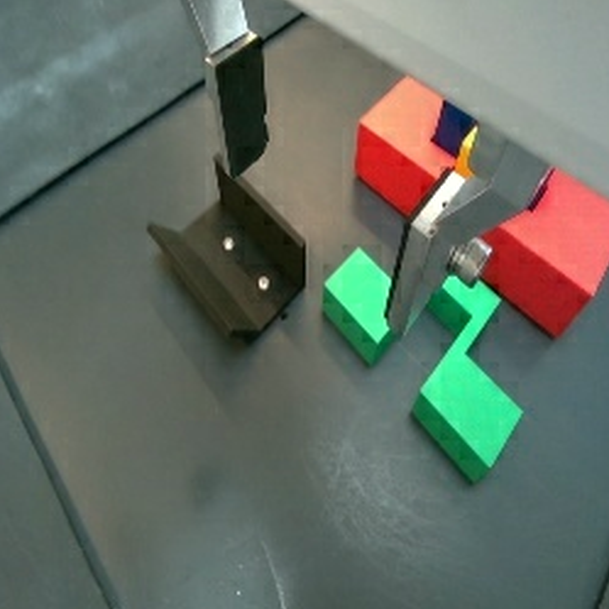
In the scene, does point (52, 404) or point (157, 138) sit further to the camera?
point (157, 138)

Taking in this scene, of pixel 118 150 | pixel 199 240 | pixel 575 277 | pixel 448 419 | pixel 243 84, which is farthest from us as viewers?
pixel 118 150

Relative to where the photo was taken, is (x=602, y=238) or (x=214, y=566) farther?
(x=602, y=238)

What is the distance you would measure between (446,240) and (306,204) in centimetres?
30.6

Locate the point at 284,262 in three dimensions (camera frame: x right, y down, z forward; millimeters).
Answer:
(-18, -29, 352)

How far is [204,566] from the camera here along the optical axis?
0.857ft

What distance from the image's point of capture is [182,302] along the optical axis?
13.88 inches

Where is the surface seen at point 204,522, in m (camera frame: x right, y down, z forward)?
(-0.072, 0.118, 0.273)

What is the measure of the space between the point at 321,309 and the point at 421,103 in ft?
0.64

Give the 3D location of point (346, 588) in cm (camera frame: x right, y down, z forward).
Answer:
(2.8, 14.4, 25.7)

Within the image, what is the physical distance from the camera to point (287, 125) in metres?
0.46

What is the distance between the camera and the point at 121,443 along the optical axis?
0.972ft

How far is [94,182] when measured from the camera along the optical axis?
1.370ft

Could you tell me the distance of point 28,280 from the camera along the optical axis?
36.2 cm

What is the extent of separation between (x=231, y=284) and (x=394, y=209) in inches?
7.16

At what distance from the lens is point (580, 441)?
0.30 metres

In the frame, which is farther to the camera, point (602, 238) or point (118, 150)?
point (118, 150)

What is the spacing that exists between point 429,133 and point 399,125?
2.9 cm

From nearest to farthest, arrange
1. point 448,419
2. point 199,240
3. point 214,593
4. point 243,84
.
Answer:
point 243,84 < point 214,593 < point 448,419 < point 199,240

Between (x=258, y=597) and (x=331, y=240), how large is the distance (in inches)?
9.56

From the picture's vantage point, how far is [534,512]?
0.28m

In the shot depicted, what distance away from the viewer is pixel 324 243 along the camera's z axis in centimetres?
38.3

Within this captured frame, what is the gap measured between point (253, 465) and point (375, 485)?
9.3cm
